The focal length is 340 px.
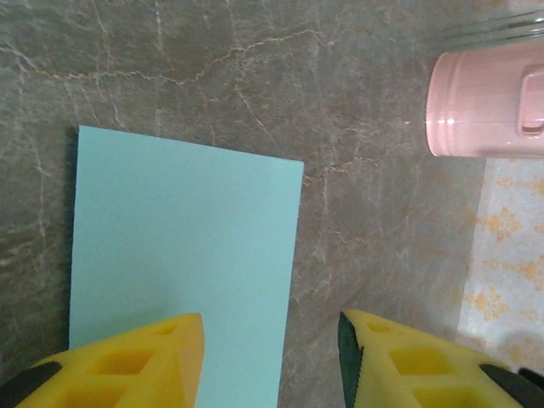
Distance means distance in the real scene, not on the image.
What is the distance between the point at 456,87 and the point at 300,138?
0.19 metres

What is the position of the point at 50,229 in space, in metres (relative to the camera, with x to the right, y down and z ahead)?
(-0.051, 0.006, 0.078)

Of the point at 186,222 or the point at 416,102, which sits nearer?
the point at 186,222

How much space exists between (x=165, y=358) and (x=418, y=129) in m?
0.27

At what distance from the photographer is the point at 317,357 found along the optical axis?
190 millimetres

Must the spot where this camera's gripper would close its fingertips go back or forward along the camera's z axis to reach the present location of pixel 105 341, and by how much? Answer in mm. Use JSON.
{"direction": "back", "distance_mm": 20}

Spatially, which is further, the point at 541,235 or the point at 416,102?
the point at 541,235

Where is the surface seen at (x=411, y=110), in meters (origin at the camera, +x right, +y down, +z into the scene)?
(0.109, -0.072, 0.252)

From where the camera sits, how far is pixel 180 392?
0.07 metres

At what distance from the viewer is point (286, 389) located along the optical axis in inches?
6.68

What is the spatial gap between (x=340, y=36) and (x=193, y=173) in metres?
0.11

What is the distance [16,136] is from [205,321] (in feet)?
0.26

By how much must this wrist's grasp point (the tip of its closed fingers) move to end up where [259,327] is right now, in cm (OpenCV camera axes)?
(-0.5, 1.8, 4.9)

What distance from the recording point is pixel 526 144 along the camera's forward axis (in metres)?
0.25

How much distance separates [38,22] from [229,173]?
0.07 metres

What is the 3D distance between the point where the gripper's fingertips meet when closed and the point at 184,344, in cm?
2.8

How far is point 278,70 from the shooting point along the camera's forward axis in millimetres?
132

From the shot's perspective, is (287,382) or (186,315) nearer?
(186,315)

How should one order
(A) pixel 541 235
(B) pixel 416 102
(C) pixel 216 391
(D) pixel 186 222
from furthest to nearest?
(A) pixel 541 235, (B) pixel 416 102, (C) pixel 216 391, (D) pixel 186 222

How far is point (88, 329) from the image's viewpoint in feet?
0.29

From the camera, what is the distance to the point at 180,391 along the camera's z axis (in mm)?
70

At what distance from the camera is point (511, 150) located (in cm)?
25.9

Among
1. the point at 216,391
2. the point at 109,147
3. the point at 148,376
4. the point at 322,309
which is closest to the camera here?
the point at 148,376

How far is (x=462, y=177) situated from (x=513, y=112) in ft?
0.67

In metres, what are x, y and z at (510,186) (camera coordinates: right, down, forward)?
(0.419, -0.032, 0.572)

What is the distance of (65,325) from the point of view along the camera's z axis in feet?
0.28

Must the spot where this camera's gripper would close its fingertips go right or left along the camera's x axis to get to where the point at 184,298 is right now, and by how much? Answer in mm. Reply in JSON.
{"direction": "left", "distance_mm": 29}
